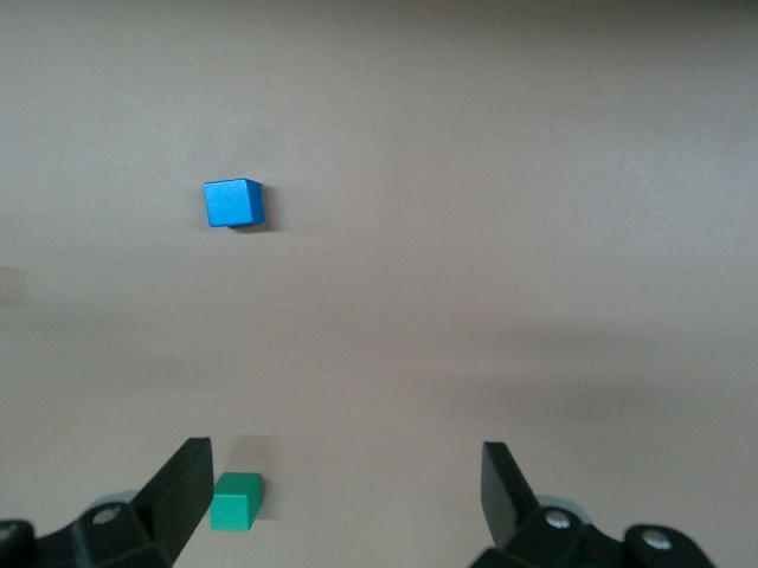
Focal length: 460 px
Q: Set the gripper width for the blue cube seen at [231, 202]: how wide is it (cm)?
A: 6.4 cm
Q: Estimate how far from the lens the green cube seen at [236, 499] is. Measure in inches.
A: 21.4 in
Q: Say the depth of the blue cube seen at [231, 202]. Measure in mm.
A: 498 mm
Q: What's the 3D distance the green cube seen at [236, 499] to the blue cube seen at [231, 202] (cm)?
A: 35.0 cm
